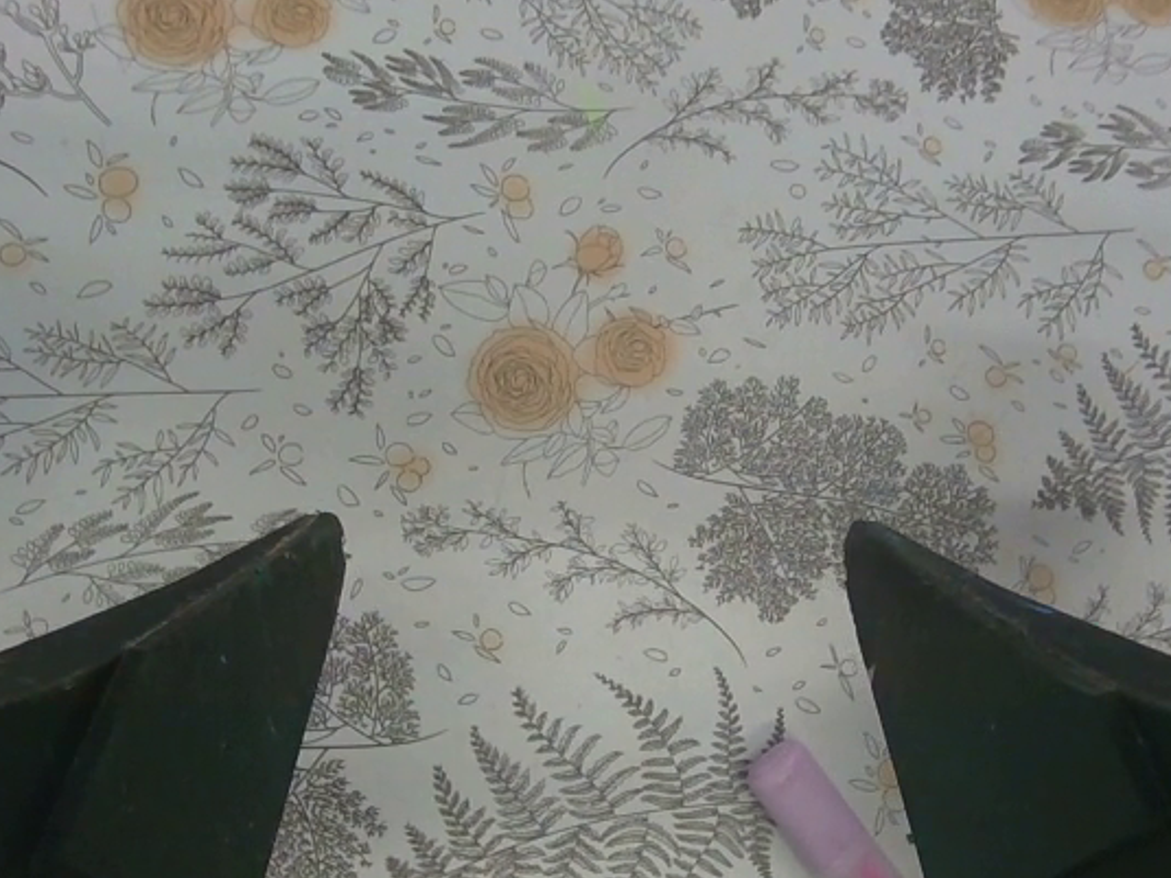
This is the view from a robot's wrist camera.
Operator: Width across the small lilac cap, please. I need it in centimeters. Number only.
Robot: 2.3
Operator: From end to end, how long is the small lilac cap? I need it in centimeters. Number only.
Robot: 4.5
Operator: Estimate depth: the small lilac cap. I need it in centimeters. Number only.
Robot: 28.9
